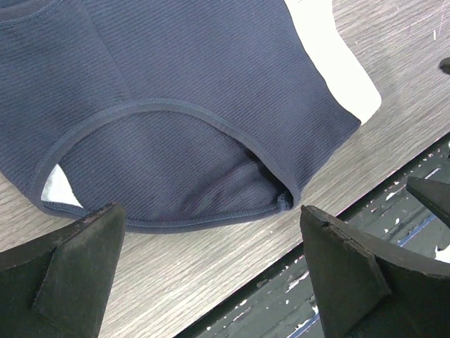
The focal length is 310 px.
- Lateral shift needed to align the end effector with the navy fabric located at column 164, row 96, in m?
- Left: 0.03 m
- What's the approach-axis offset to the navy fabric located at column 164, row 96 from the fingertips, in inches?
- 3 in
